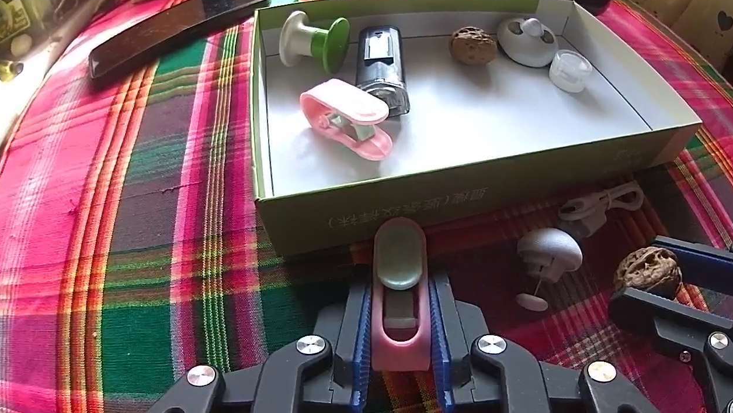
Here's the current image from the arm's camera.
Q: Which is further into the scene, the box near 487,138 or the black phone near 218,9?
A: black phone
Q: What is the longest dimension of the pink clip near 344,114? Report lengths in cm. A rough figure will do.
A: 4
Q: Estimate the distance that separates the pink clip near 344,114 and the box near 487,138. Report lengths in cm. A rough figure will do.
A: 7
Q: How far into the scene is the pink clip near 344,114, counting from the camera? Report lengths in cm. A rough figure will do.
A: 14
